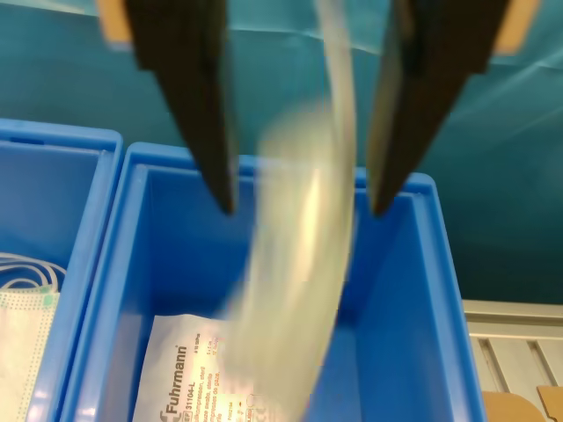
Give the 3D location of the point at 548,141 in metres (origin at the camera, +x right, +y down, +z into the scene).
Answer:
(0.220, -0.057, 0.457)

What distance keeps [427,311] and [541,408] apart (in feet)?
0.572

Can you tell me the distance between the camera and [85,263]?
217 mm

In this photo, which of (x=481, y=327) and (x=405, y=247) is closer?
(x=405, y=247)

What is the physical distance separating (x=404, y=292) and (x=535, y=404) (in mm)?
156

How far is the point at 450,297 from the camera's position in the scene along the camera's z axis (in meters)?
0.237

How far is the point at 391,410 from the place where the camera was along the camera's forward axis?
0.887ft

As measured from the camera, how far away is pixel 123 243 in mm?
228

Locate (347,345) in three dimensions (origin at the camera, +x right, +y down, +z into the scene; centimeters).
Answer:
(3.9, 8.5, 33.8)

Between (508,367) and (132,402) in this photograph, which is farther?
(508,367)

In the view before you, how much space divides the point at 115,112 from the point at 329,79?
16.4cm

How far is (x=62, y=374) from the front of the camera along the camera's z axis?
0.190 meters

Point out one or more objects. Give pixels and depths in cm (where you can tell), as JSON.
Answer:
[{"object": "blurred white cotton packet", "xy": [299, 263]}, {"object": "bin", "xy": [422, 290], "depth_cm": 24.5}]

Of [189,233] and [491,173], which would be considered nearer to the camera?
[189,233]

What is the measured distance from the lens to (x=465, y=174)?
0.480m

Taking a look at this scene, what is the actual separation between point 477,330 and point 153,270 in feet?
0.738

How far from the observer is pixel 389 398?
0.905ft

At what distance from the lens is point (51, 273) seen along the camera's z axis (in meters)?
0.325
